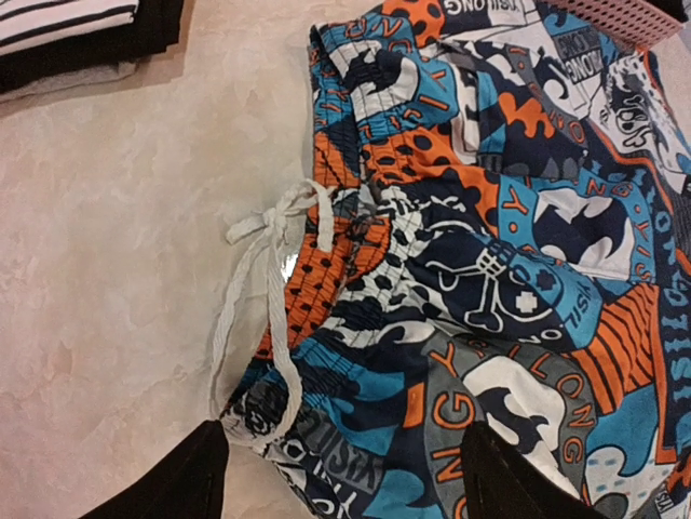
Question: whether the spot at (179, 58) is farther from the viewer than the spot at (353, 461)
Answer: yes

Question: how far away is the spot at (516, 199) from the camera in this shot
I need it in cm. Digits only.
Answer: 21.4

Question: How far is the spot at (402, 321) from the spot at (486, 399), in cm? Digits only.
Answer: 6.2

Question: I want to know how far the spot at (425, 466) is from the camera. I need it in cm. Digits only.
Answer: 13.9

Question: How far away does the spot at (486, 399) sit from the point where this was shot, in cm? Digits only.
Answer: 17.1

